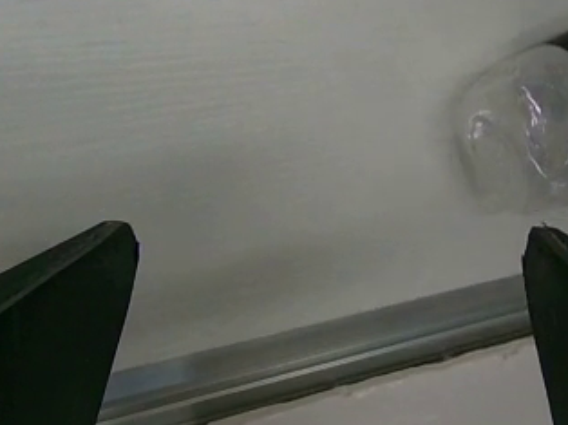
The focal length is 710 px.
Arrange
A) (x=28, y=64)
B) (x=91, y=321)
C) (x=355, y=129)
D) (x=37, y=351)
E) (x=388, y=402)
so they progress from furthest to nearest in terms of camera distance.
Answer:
(x=388, y=402) → (x=355, y=129) → (x=28, y=64) → (x=91, y=321) → (x=37, y=351)

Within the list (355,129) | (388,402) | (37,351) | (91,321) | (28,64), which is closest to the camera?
(37,351)

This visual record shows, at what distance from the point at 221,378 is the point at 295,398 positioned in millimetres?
32

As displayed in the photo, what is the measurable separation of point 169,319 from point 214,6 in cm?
11.5

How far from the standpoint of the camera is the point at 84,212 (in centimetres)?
24.9

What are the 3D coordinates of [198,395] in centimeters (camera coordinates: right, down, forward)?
(-3.3, 7.2, 29.0)

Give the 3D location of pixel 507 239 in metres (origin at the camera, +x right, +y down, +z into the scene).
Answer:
(0.097, 0.012, 0.301)

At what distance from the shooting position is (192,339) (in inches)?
10.89

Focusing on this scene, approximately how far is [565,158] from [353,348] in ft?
0.40

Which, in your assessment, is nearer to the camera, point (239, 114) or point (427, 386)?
point (239, 114)

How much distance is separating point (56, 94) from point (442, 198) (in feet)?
0.49

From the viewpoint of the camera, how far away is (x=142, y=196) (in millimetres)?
252

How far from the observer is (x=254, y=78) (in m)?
0.25

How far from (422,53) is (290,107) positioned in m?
0.06

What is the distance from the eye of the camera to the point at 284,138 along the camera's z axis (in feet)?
0.85

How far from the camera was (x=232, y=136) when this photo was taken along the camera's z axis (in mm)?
253

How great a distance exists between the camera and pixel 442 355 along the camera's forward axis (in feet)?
1.02

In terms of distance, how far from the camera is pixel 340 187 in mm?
272

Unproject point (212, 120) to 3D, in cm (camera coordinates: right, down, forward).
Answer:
(-2.4, -3.2, 25.0)

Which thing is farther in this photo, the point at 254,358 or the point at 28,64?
the point at 254,358

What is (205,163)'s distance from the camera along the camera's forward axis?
25.4 cm

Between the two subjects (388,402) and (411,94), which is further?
(388,402)

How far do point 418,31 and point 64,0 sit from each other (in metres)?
0.12
